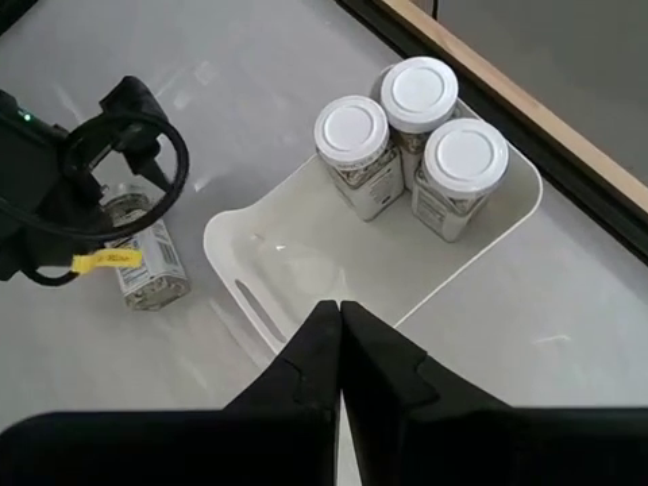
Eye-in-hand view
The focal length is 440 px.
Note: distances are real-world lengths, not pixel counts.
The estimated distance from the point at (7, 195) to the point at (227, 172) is 213 mm.
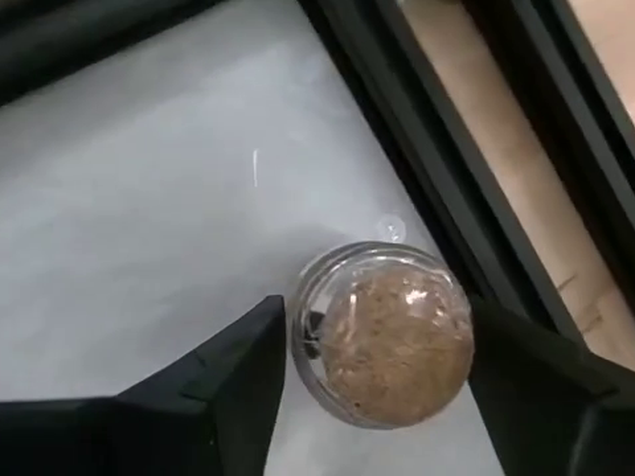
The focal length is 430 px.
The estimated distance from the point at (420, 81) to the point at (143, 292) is 118 mm.
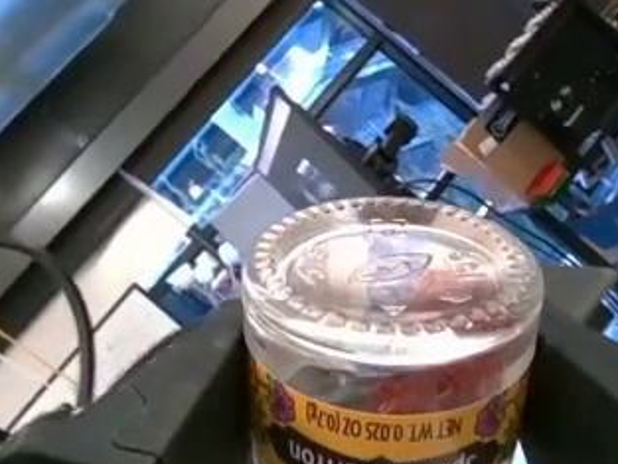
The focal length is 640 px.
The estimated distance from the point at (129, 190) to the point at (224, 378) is 3261 mm.
